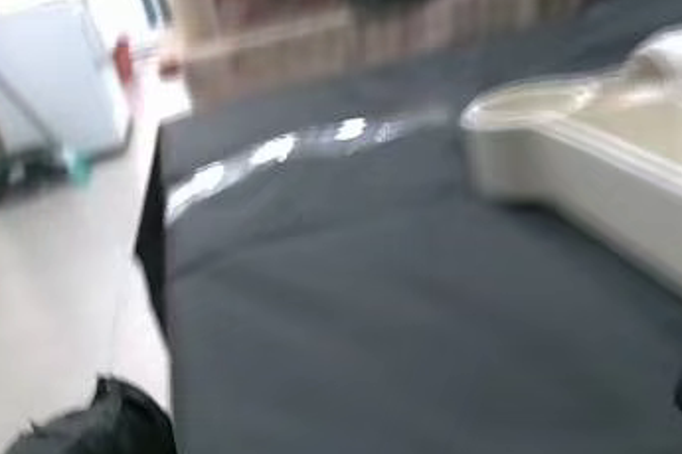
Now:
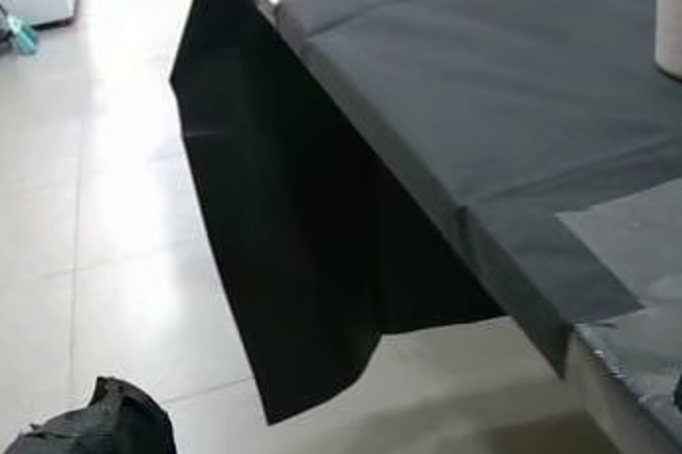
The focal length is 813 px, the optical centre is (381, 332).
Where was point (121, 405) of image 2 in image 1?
on the gripper
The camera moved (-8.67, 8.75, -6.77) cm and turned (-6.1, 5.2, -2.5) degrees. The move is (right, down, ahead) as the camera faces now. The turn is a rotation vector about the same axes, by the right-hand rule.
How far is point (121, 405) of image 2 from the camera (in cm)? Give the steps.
Same point in image 1: it moves with the camera, so can't triangulate
Depth ~ 9.0 cm
